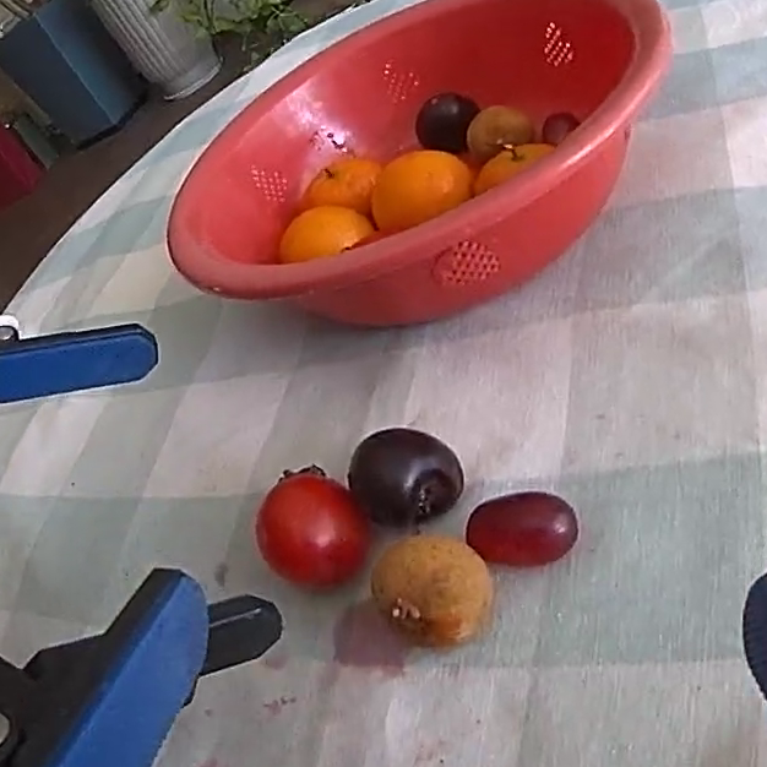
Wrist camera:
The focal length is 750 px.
If the wrist rolled 180 degrees so the camera is upside down, would the red grape near (521, 528) show up to the right or left of the dark plum?
a) right
b) left
Answer:
b
Does moving the dark plum a short way to the left in the image take it farther from the red grape near (521, 528)?
a) no
b) yes
Answer:
b
To pan the camera from the brown round fruit near (433, 586) toward the red tomato near (313, 531), which way should it turn, right or left?
a) right
b) left
Answer:
b
If a robot sorting these two by position mixed up its rule and ordered them right-to-left instead of left-to-right, which comes first, the red tomato near (313, 531) or the brown round fruit near (433, 586)?
a) the red tomato
b) the brown round fruit
Answer:
b
